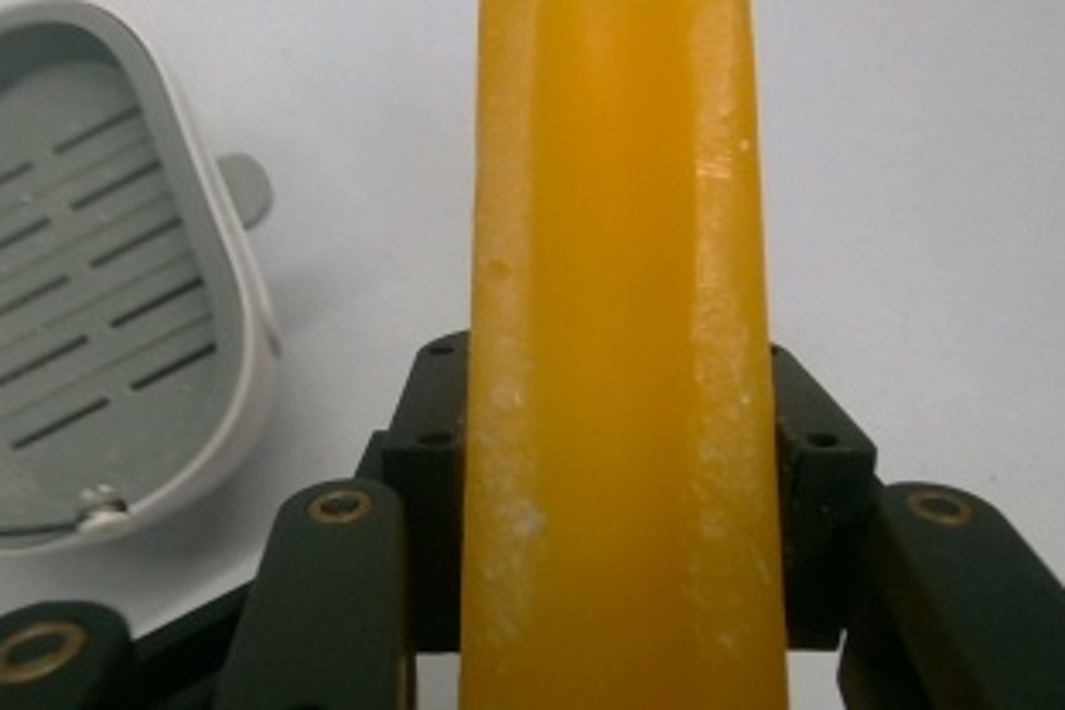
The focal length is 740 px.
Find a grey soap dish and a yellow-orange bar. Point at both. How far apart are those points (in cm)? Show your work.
Grey soap dish: at (59, 312), depth ≈ 17.2 cm
Yellow-orange bar: at (622, 684), depth ≈ 7.1 cm
Difference across the image ≈ 13.2 cm
Depth difference = 17.2 - 7.1 = 10.1 cm
Total distance = sqrt(difference across the image^2 + depth difference^2) = sqrt(13.2^2 + 10.1^2) = 16.6 cm
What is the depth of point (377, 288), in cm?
21.8
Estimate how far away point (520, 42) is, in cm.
8.5
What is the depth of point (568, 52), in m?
0.084
